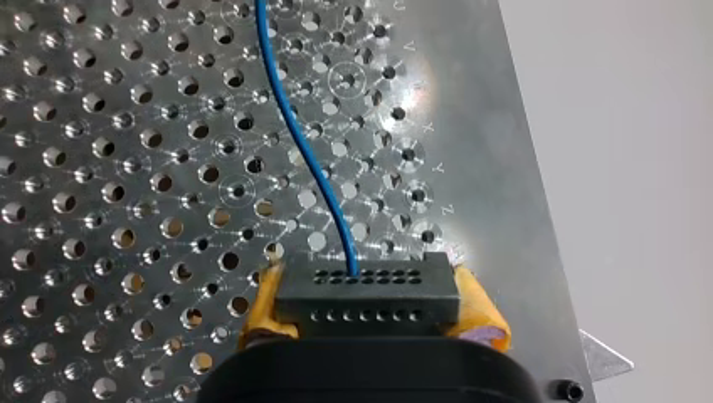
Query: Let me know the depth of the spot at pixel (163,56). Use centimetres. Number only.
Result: 22.5
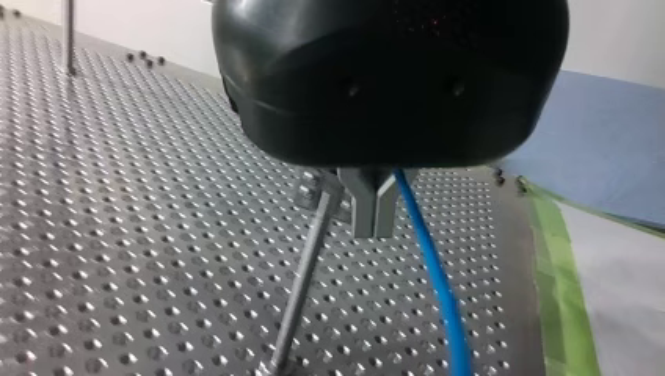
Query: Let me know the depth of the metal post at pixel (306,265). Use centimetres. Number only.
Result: 22.2
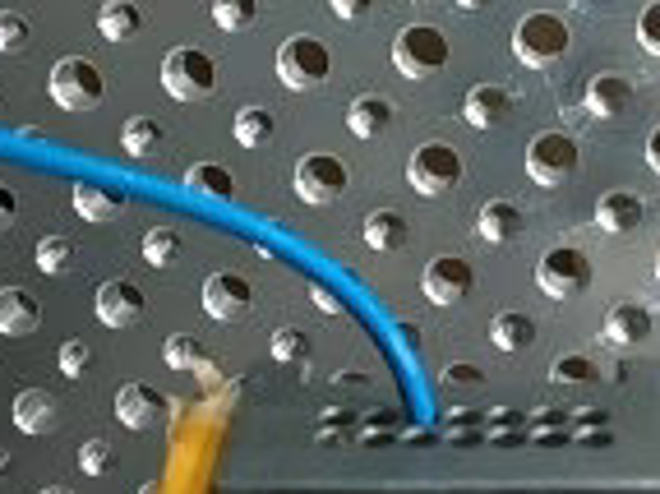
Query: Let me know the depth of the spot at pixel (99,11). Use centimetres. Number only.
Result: 23.8
